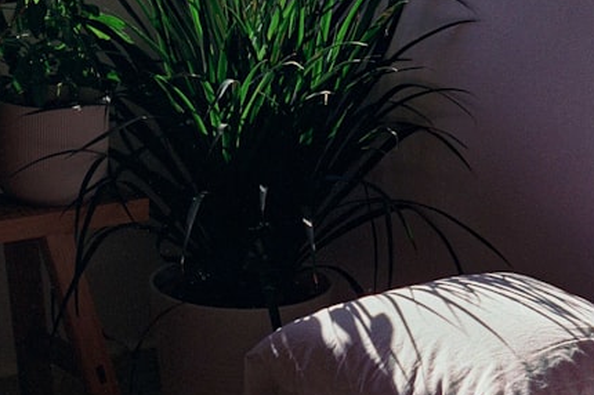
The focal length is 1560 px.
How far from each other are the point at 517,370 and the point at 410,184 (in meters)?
1.02

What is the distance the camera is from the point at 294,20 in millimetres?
2907

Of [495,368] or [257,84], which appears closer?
[495,368]

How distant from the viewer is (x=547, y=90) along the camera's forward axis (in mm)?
2790

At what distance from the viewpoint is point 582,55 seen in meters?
2.71

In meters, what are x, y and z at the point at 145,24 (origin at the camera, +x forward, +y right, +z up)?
(3.37, -0.33, 0.38)

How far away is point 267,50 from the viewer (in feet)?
9.39

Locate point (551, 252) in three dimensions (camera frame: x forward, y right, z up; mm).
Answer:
(2835, 459, -98)

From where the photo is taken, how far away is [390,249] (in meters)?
2.87

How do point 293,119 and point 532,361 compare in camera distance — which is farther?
point 293,119

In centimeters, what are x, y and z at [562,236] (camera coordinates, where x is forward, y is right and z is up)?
(281, 47, -7)

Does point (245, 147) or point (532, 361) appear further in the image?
point (245, 147)

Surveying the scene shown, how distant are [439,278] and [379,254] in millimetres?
186

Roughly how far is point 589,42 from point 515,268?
473mm

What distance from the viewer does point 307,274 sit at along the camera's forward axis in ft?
10.2

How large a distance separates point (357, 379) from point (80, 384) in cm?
119

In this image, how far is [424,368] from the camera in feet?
7.47

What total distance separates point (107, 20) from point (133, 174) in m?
0.41

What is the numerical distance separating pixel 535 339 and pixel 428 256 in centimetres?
91

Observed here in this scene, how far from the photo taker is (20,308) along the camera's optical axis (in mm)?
3063

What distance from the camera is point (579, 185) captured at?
276 cm
